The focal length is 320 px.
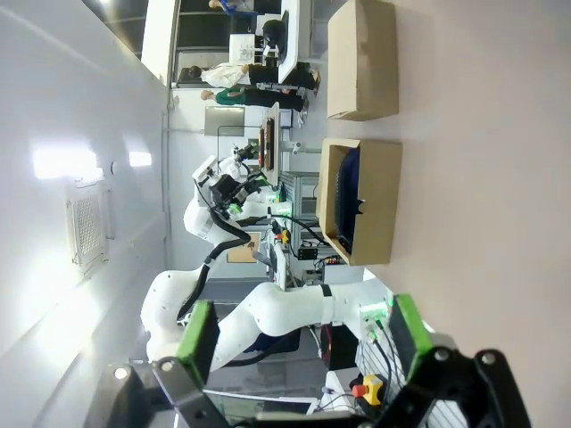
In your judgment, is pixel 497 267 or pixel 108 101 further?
pixel 108 101

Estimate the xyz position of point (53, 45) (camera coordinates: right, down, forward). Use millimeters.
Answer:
(-1780, -1340, 1718)

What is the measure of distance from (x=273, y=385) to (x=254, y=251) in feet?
5.817

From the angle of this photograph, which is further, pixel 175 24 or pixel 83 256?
pixel 175 24

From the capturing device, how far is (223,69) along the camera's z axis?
13.146 ft

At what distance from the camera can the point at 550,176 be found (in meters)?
0.247

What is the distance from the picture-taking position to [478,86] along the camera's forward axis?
0.343 metres

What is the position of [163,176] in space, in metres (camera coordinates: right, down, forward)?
(-2.242, -0.793, 5.555)

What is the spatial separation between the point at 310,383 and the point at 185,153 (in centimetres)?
447.7

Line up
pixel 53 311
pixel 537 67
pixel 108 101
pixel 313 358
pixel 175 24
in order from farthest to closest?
pixel 175 24, pixel 313 358, pixel 108 101, pixel 53 311, pixel 537 67

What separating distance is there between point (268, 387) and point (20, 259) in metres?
3.122

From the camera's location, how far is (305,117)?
4.534 metres

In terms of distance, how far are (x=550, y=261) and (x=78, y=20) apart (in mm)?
3270

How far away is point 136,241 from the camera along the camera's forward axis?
4.064m

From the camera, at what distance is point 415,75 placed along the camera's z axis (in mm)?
491

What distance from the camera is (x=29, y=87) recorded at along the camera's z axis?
155.7cm

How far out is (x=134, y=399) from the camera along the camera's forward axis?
8.4 cm

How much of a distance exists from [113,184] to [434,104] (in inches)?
142.18

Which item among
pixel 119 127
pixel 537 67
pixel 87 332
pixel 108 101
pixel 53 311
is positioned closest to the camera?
pixel 537 67

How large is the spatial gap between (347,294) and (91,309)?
8.932 feet

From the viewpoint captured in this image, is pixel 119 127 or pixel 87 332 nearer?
pixel 87 332

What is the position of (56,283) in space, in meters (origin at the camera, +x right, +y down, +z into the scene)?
(-1.781, 0.489, 2.011)

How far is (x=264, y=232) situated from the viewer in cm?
331.8
